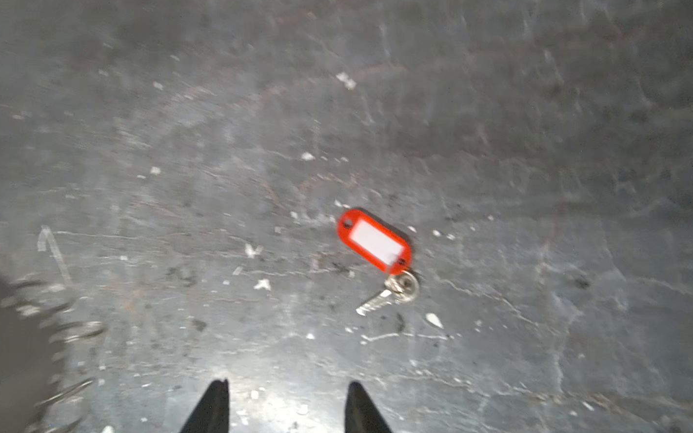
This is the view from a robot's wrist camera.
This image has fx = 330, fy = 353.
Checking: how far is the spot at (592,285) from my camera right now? 189 millimetres
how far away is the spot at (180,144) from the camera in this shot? 248 millimetres
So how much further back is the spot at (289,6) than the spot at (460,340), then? 30 millimetres
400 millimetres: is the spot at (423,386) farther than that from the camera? no
